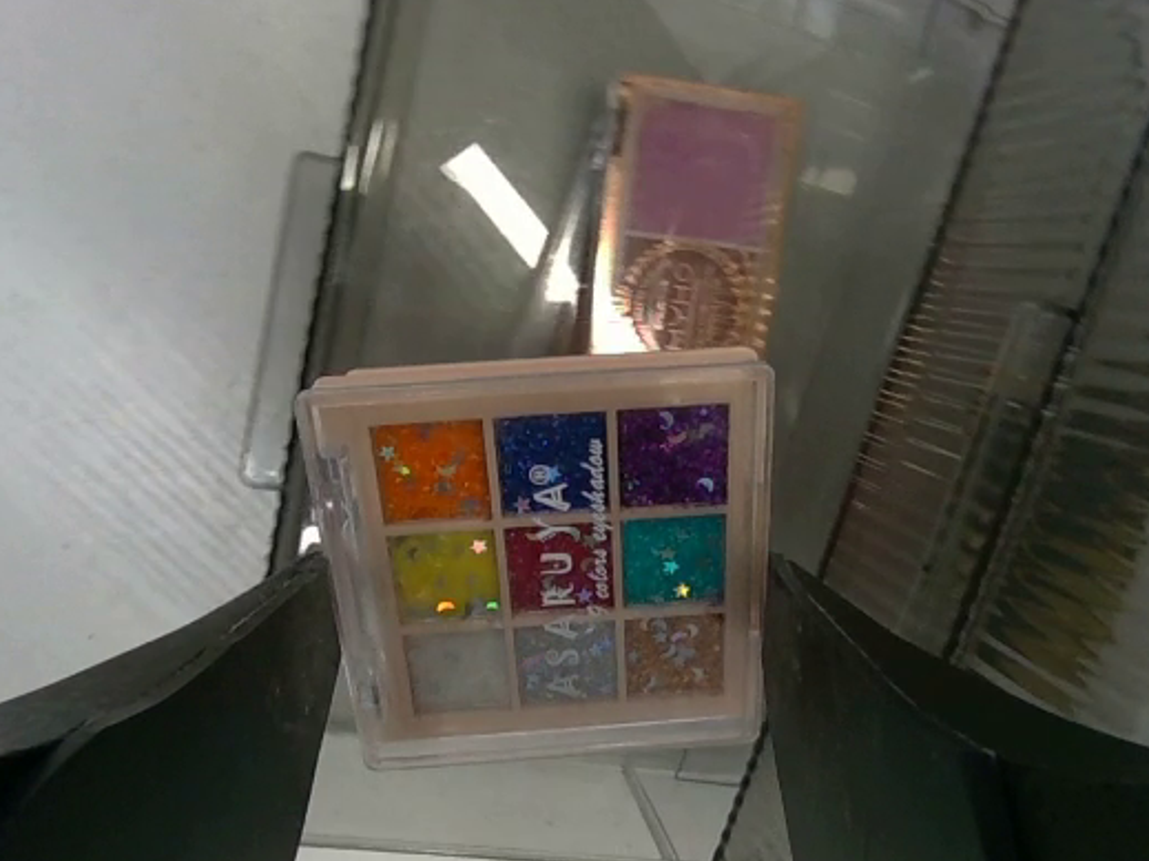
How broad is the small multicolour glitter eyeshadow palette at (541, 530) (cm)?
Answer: 7.0
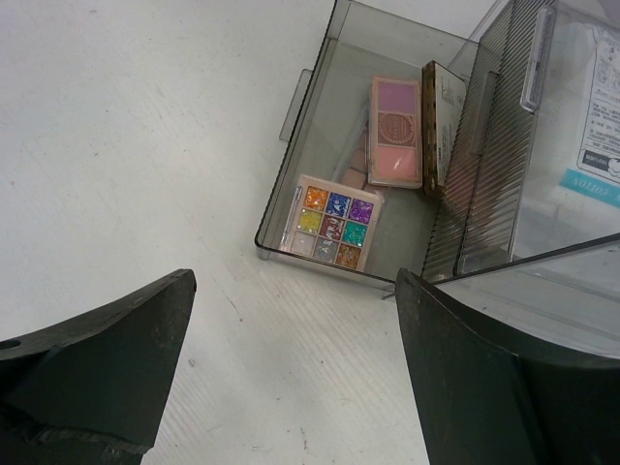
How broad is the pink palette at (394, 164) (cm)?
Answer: 4.5
